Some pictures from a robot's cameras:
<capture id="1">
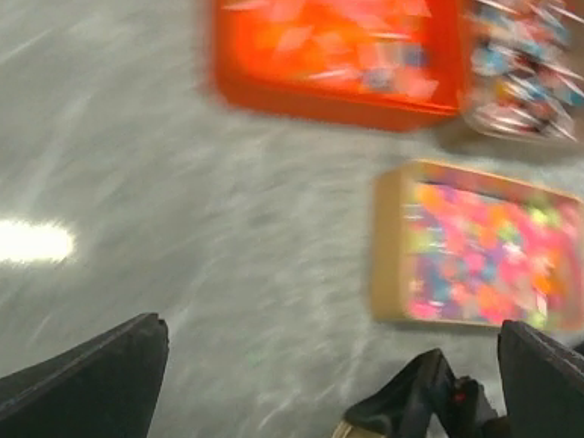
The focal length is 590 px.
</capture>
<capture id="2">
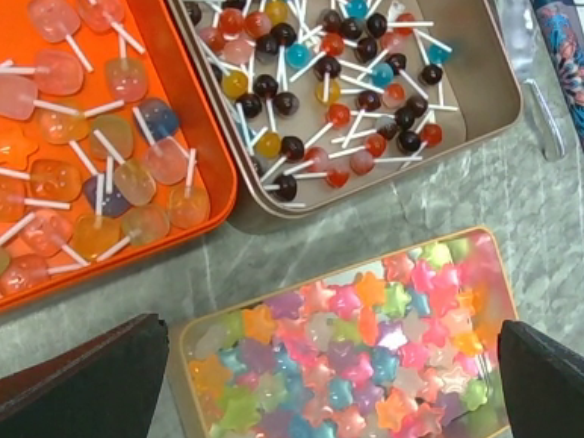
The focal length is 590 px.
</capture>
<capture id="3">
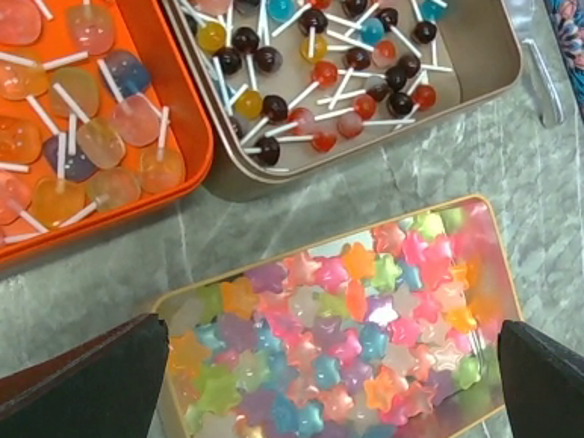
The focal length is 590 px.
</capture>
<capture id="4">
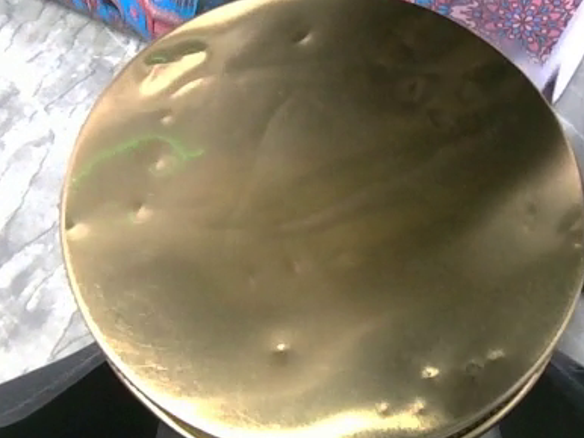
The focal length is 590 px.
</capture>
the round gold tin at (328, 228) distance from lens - 87 millimetres
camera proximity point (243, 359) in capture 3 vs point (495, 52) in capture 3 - point (243, 359) in capture 3
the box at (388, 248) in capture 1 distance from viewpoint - 426 millimetres
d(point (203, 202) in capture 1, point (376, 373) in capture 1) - 176 millimetres
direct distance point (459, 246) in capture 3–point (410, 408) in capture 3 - 99 millimetres
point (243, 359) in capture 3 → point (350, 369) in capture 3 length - 61 millimetres
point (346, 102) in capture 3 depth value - 345 millimetres
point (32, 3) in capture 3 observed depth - 285 millimetres
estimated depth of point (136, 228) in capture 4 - 90 millimetres
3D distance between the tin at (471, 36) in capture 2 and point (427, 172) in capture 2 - 88 millimetres
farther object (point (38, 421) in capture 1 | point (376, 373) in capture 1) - point (376, 373) in capture 1
